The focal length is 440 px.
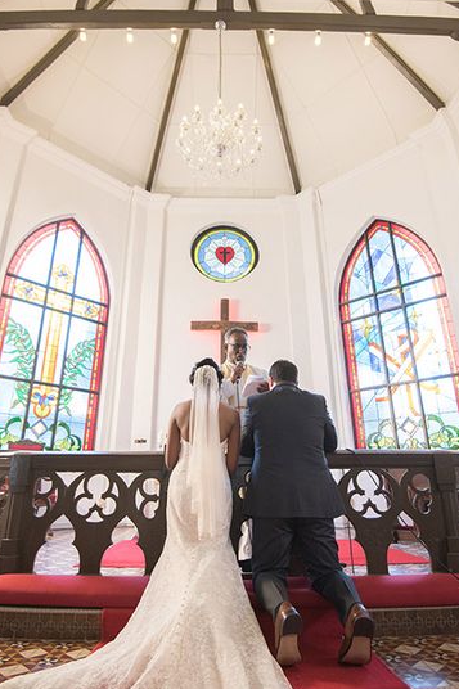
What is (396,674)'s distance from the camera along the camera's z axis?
196 cm

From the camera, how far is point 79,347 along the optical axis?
8.05m

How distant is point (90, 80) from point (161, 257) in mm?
3639

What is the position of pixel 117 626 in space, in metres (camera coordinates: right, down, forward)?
(-0.59, 1.48, 2.39)

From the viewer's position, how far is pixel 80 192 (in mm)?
8507

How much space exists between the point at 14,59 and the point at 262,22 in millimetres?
4534

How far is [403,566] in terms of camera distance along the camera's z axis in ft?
12.6

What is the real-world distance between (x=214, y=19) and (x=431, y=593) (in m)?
6.47

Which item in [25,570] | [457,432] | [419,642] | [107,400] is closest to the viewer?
[419,642]

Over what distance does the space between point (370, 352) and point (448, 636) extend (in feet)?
19.3

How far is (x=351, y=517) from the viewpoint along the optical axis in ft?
9.22

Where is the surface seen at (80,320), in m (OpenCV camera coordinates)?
(-2.80, -0.47, 8.17)

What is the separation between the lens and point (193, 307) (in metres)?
8.74

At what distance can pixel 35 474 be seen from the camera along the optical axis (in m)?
2.97

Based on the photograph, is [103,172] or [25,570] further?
[103,172]

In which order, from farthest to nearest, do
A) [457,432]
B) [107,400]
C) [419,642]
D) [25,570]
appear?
[107,400] > [457,432] > [25,570] > [419,642]

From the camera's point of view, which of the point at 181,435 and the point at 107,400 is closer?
the point at 181,435

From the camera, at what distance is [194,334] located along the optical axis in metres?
8.56

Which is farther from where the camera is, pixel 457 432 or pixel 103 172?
pixel 103 172

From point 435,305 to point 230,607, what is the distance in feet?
21.4

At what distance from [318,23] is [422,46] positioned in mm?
2660

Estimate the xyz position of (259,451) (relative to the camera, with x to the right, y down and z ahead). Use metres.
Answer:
(0.16, 0.59, 2.45)

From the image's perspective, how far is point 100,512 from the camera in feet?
9.40
